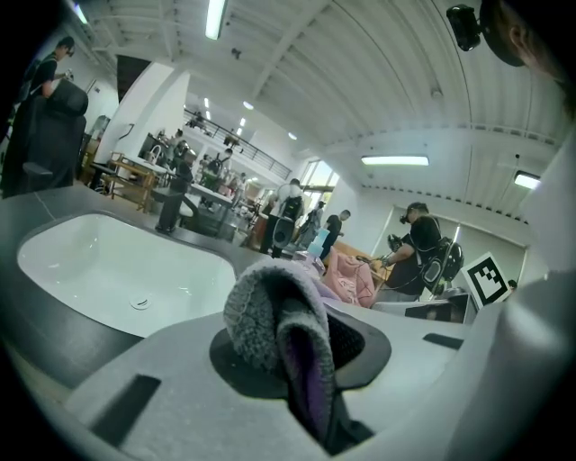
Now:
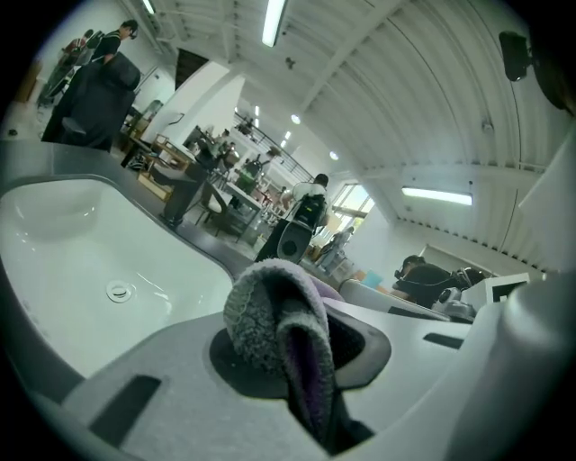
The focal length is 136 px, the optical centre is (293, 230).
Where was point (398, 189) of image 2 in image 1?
[358, 160]
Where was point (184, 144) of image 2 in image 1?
[140, 155]
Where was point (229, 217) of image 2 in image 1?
[202, 218]
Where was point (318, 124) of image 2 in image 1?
[271, 108]
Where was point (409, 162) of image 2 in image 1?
[365, 133]
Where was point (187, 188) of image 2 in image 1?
[175, 201]
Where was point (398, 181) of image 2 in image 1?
[357, 152]
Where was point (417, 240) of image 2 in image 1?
[384, 203]
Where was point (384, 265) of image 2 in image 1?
[359, 232]
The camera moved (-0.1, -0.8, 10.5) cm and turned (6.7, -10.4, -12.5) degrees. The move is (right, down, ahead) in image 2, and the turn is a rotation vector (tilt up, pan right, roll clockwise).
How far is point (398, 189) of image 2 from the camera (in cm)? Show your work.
In image 1: (358, 160)
Lens distortion: too large to triangulate
Estimated depth: about 254.4 cm
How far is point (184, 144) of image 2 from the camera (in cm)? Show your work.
In image 1: (140, 155)
Lens distortion: too large to triangulate
Estimated depth: about 201.4 cm
